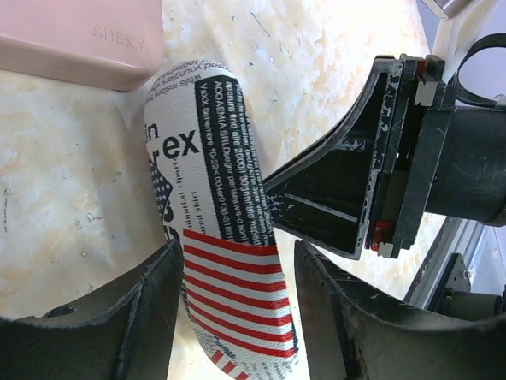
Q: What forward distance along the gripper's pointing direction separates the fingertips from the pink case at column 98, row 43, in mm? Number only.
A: 74
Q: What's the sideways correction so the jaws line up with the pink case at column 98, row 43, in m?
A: left: 0.066
